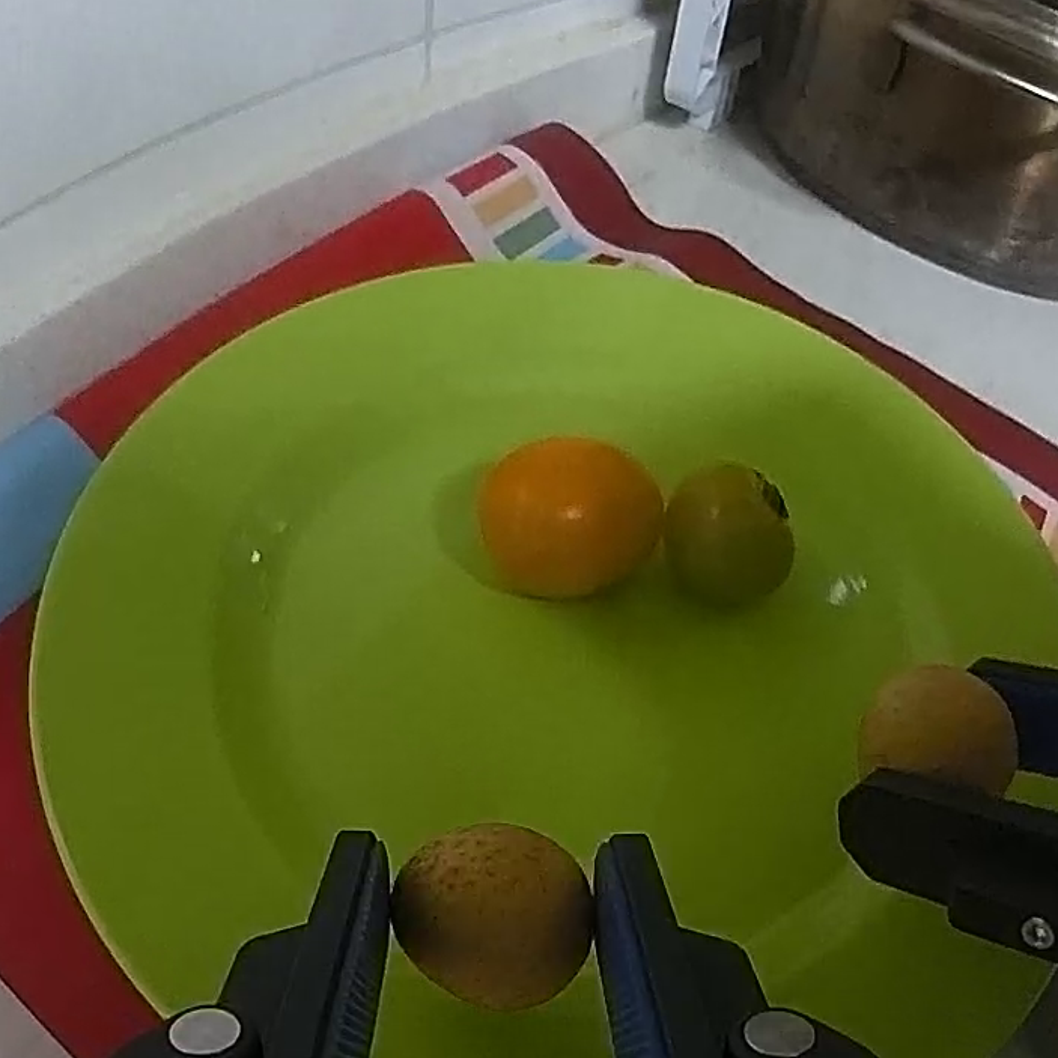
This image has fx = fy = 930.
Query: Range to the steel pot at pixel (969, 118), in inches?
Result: Looks like 9.9 in.
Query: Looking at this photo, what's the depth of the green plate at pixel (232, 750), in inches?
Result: Its depth is about 6.3 in.
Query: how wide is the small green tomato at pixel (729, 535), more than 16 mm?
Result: Yes.
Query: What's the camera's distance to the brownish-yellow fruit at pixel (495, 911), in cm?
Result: Depth: 11.0 cm.
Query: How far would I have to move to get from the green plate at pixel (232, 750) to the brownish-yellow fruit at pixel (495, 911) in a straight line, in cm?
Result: I get 7.0 cm.
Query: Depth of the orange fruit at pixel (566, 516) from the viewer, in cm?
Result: 17.7 cm or so.
